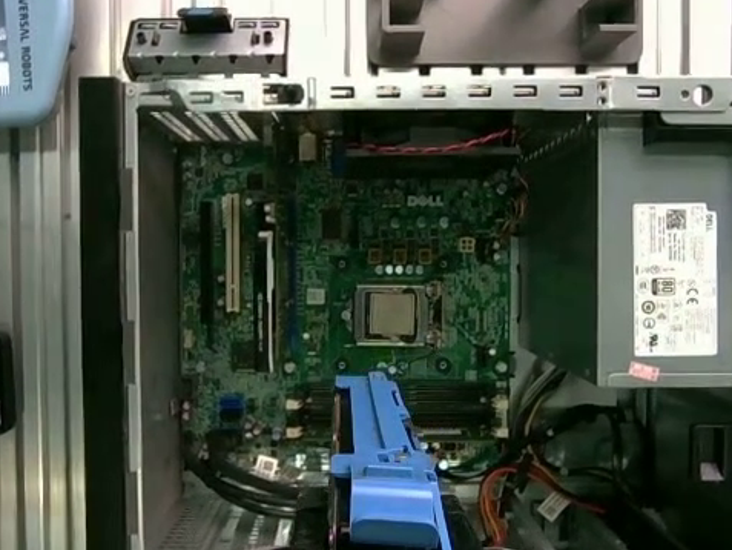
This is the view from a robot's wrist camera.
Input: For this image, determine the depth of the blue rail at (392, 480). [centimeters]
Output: The depth is 13.8 centimeters.
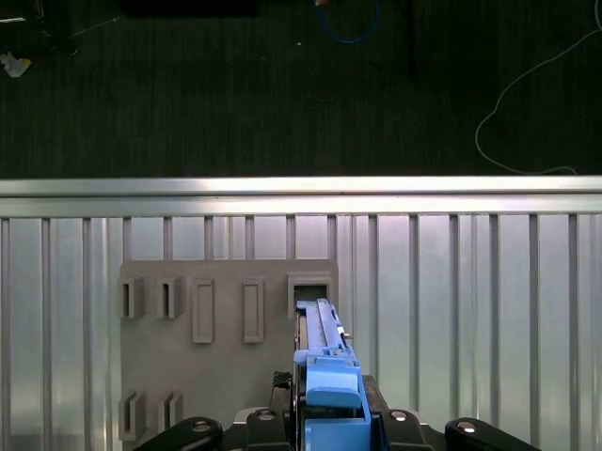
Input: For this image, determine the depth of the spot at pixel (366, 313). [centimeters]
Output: The depth is 36.1 centimeters.
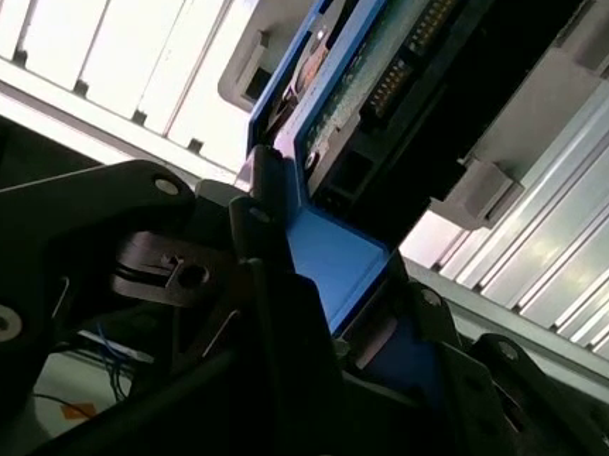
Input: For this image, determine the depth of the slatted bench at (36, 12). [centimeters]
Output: The depth is 32.6 centimeters.
